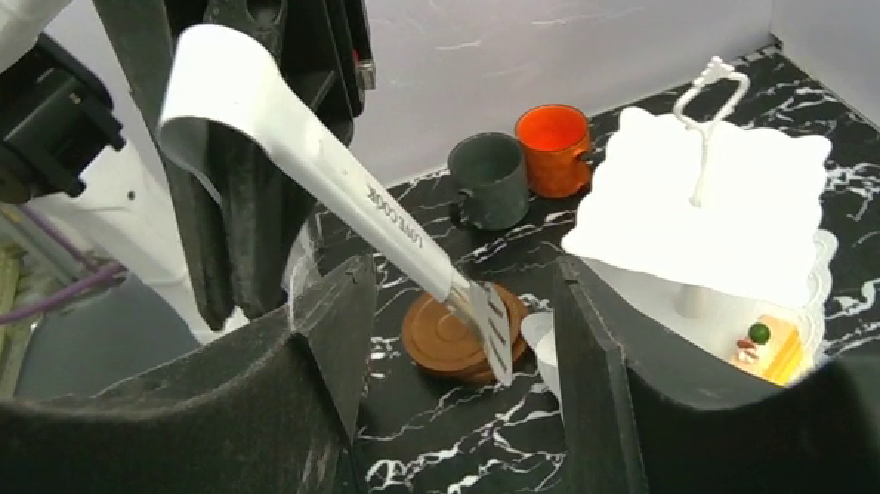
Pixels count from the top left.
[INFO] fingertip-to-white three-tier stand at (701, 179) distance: 12.7 inches
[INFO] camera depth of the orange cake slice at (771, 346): 17.5 inches
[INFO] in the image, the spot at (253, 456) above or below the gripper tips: below
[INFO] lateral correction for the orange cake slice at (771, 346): right
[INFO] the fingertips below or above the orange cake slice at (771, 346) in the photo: above
